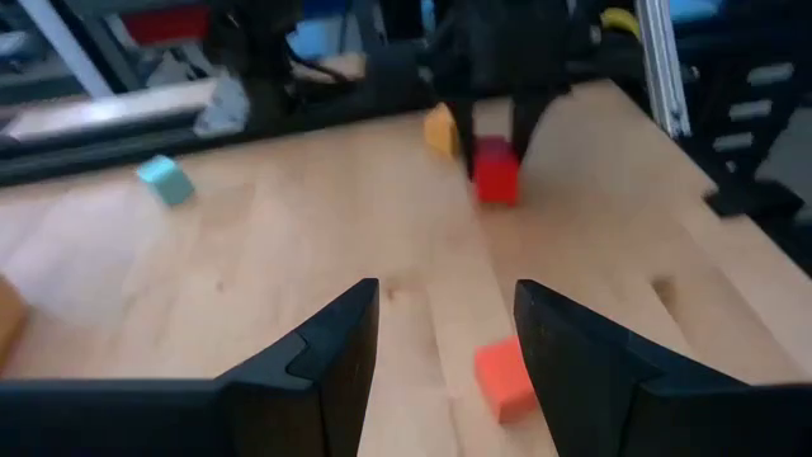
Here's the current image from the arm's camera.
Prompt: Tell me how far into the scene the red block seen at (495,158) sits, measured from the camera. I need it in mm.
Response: 308 mm

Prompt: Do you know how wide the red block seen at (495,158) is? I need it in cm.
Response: 3.2 cm

